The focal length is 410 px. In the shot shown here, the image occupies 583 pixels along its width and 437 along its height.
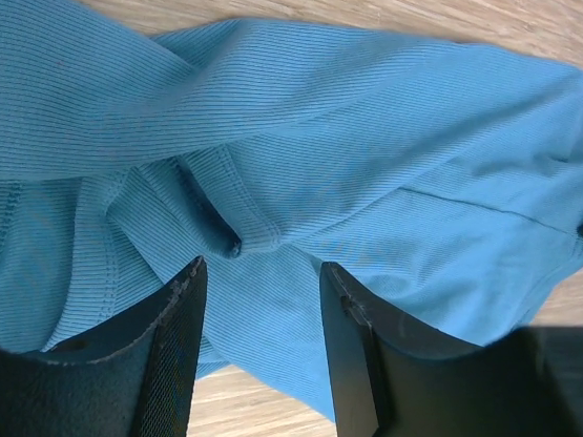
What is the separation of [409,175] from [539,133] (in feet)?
0.415

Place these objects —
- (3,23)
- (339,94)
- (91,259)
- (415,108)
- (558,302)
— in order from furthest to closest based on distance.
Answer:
(558,302)
(415,108)
(339,94)
(91,259)
(3,23)

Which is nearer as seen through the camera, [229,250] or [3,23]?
[3,23]

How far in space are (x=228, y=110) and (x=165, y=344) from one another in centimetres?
10.2

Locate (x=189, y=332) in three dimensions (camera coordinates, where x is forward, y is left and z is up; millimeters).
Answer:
(107, 27, -30)

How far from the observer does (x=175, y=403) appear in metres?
0.091

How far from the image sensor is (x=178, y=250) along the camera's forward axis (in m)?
0.182

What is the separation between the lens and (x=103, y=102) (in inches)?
5.59

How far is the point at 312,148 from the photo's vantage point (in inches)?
8.44

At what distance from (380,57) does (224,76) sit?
0.287 ft

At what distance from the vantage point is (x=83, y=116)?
0.138 m

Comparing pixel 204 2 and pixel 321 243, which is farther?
pixel 321 243

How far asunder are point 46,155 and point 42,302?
70mm

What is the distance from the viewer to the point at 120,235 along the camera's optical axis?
17.7cm

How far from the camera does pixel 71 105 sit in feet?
0.444

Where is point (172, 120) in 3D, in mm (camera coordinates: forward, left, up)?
(146, 43, 35)

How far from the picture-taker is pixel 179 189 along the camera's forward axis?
0.176 metres

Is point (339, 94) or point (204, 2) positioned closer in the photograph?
point (204, 2)

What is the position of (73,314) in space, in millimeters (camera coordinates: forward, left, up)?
(158, 86, -38)

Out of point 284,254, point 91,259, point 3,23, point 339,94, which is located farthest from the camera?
point 284,254

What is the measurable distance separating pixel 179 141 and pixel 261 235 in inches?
1.96

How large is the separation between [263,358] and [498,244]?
0.660 ft

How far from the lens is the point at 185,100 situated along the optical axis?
149 mm
